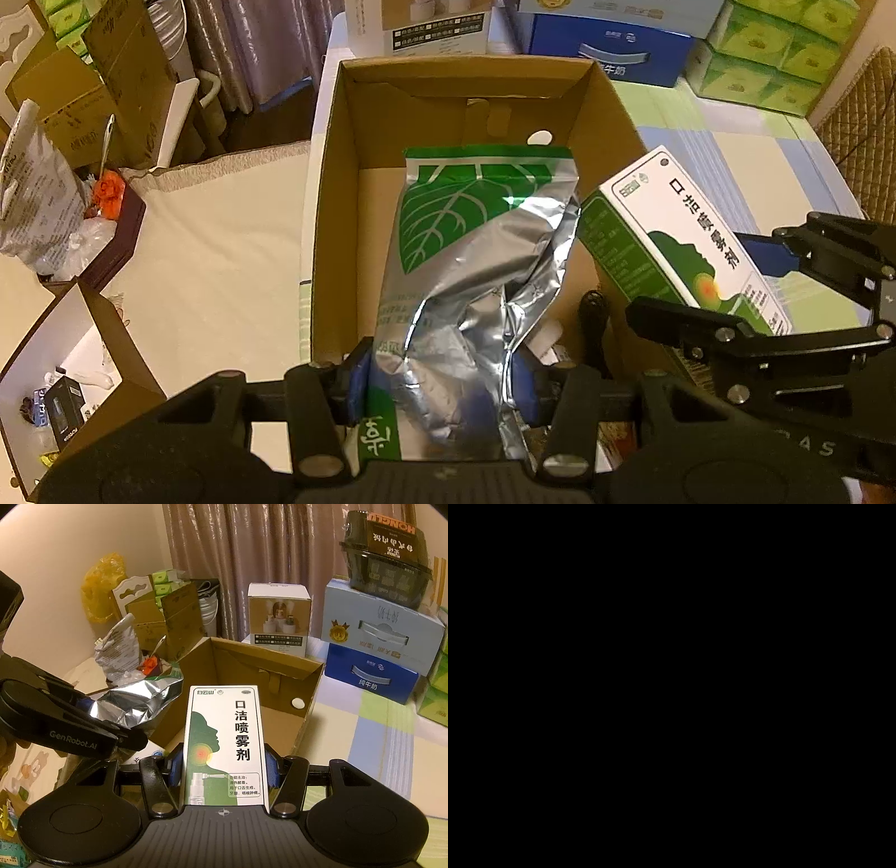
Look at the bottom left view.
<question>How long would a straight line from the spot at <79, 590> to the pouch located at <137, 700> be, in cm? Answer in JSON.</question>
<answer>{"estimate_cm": 147.7}</answer>
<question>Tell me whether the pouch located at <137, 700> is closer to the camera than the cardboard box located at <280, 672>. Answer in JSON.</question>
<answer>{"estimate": true}</answer>
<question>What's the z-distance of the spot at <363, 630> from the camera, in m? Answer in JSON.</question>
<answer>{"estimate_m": 0.337}</answer>
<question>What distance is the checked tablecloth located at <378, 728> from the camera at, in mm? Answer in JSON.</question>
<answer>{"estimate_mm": 330}</answer>
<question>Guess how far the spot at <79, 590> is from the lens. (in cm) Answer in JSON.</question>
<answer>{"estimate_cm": 105.7}</answer>
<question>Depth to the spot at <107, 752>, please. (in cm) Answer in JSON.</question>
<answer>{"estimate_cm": 12.2}</answer>
